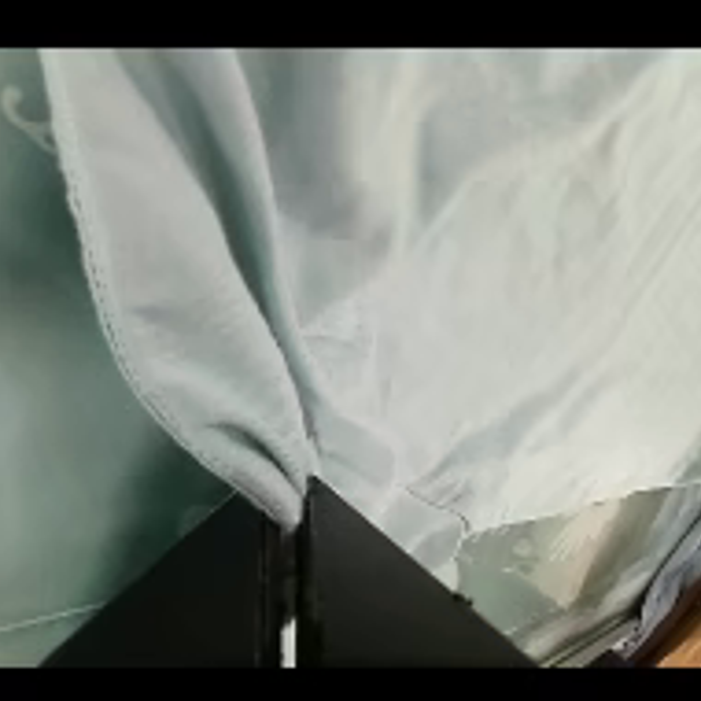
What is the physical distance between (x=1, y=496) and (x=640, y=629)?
76.2cm

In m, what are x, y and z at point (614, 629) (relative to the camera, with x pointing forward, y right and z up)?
(0.760, 0.224, -0.237)

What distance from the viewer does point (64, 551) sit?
0.193 m

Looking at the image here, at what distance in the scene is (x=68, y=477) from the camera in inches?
7.16

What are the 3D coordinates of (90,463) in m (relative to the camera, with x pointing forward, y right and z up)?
(0.184, -0.055, -0.024)

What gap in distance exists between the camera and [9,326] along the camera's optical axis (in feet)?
0.502

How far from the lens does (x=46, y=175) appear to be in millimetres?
143

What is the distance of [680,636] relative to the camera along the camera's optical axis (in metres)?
0.830

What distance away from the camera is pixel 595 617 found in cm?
68.2

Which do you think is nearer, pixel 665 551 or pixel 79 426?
pixel 79 426

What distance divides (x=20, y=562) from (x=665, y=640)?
0.780 metres

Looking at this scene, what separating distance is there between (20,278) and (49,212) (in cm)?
1.3

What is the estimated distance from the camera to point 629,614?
77.8 centimetres

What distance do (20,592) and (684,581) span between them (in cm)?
77.3

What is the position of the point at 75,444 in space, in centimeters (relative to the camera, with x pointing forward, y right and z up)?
(17.8, -5.6, -1.9)

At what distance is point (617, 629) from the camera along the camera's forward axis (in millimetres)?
767

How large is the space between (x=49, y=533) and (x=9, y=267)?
67 millimetres

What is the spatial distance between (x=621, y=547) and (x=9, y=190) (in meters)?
0.559

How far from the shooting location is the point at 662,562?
75.8 centimetres

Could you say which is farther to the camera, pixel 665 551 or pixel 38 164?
pixel 665 551
